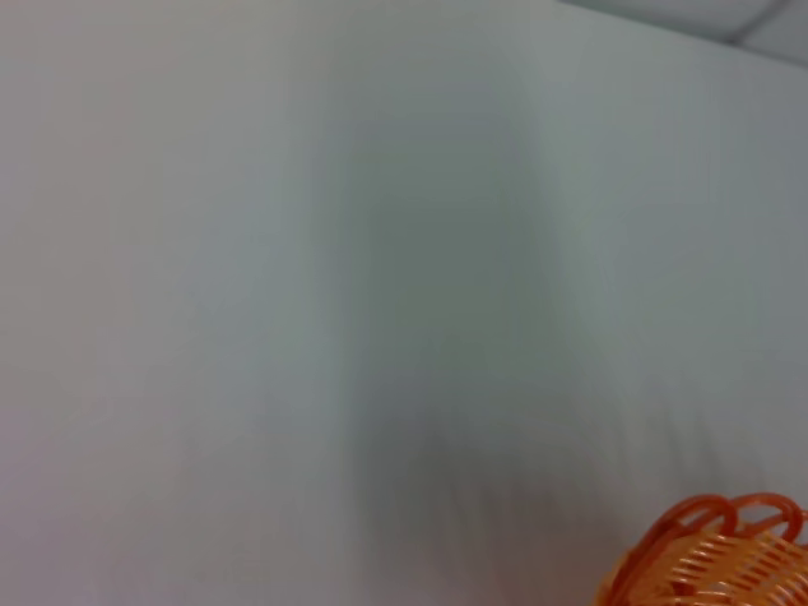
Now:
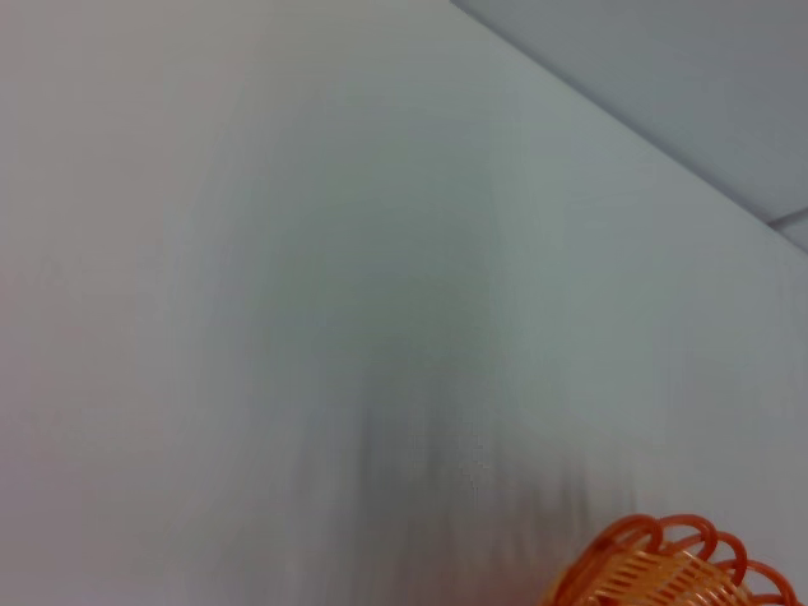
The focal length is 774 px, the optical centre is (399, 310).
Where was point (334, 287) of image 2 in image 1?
[203, 298]
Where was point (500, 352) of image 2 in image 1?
[407, 296]
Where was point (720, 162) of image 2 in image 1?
out of view
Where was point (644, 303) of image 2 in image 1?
[573, 181]
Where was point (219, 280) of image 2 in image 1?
[73, 336]
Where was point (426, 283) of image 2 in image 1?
[308, 256]
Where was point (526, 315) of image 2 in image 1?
[432, 247]
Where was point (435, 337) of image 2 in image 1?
[329, 307]
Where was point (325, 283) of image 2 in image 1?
[192, 297]
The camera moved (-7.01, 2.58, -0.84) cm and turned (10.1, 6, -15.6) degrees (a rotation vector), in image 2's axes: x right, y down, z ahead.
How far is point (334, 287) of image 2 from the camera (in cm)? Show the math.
In image 1: (203, 298)
Lens distortion: small
With the camera's turn undone = (203, 298) rotated by (-10.1, -6, 15.6) degrees = (105, 370)
Disparity in x = 105 − 334 = -229 px
Pixels from centre = 105 − 399 = -294 px
Depth = (focal length × move right − pixels from centre × move ahead) / disparity = (774 × (-7.01) − (-294) × (-0.84)) / (-229) = (-5425.74 − 246.96) / (-229) = -5672.7 / (-229) = 24.8 cm
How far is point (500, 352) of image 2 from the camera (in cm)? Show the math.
In image 1: (407, 296)
Lens distortion: small
With the camera's turn undone = (407, 296) rotated by (-10.1, -6, 15.6) degrees = (311, 424)
Disparity in x = 311 − 500 = -189 px
Pixels from centre = 311 − 399 = -88 px
Depth = (focal length × move right − pixels from centre × move ahead) / disparity = (774 × (-7.01) − (-88) × (-0.84)) / (-189) = (-5425.74 − 73.92) / (-189) = -5499.66 / (-189) = 29.1 cm
